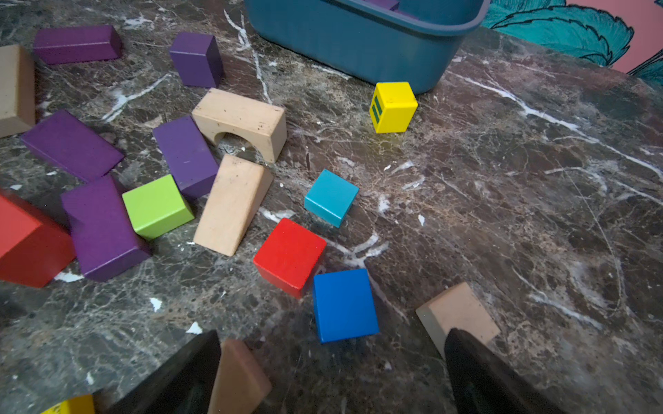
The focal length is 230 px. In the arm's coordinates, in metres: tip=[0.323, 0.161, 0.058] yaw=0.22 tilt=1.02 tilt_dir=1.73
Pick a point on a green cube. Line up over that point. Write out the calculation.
Green cube: pixel (156, 206)
Spot straight below the gripper: (321, 351)
Gap right in the picture ≈ -0.108 m
Gap up in the picture ≈ 0.072 m
Picture right, in the arm's axes = (cos(yaw), sin(yaw)) = (cos(0.22), sin(0.22)) = (0.976, 0.218)
Picture up, in the arm's axes = (-sin(yaw), cos(yaw)) = (-0.218, 0.976)
Move = gap right · picture right + gap up · picture up = -0.108 · (0.976, 0.218) + 0.072 · (-0.218, 0.976) = (-0.121, 0.047) m
Target = tip + move = (0.323, 0.161) + (-0.121, 0.047) = (0.202, 0.208) m
Length of the move = √((-0.121)² + 0.047²) = 0.130 m
Lined up already (within 0.02 m)? 0.130 ≥ 0.02, so no
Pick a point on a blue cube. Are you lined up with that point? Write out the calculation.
Blue cube: pixel (344, 304)
Spot straight below the gripper: (321, 351)
Gap right in the picture ≈ 0.009 m
Gap up in the picture ≈ 0.018 m
Picture right, in the arm's axes = (cos(yaw), sin(yaw)) = (cos(0.22), sin(0.22)) = (0.976, 0.218)
Picture up, in the arm's axes = (-sin(yaw), cos(yaw)) = (-0.218, 0.976)
Move = gap right · picture right + gap up · picture up = 0.009 · (0.976, 0.218) + 0.018 · (-0.218, 0.976) = (0.005, 0.020) m
Target = tip + move = (0.323, 0.161) + (0.005, 0.020) = (0.328, 0.181) m
Length of the move = √(0.005² + 0.020²) = 0.021 m
Lined up (within 0.02 m)? 0.021 ≥ 0.02, so no
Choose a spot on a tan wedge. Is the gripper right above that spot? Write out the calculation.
Tan wedge: pixel (233, 204)
Spot straight below the gripper: (321, 351)
Gap right in the picture ≈ -0.061 m
Gap up in the picture ≈ 0.077 m
Picture right, in the arm's axes = (cos(yaw), sin(yaw)) = (cos(0.22), sin(0.22)) = (0.976, 0.218)
Picture up, in the arm's axes = (-sin(yaw), cos(yaw)) = (-0.218, 0.976)
Move = gap right · picture right + gap up · picture up = -0.061 · (0.976, 0.218) + 0.077 · (-0.218, 0.976) = (-0.076, 0.062) m
Target = tip + move = (0.323, 0.161) + (-0.076, 0.062) = (0.247, 0.223) m
Length of the move = √((-0.076)² + 0.062²) = 0.098 m
Lined up (within 0.02 m)? 0.098 ≥ 0.02, so no
